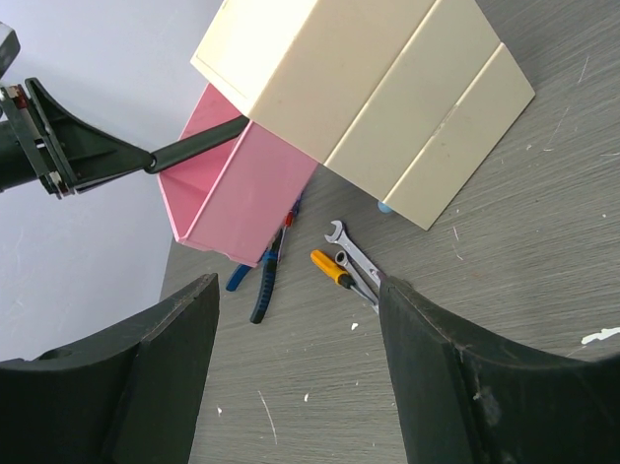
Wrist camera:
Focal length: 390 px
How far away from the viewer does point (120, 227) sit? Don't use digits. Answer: nine hundred thirty-one millimetres
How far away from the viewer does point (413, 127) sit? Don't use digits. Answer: three hundred thirty-six millimetres
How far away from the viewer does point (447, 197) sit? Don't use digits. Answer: four hundred millimetres
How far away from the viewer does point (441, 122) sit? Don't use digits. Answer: three hundred forty-six millimetres
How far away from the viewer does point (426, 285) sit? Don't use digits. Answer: three hundred ninety-seven millimetres
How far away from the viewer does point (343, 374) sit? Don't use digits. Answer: four hundred thirty-three millimetres
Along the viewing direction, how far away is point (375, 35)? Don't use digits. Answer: two hundred eighty-one millimetres
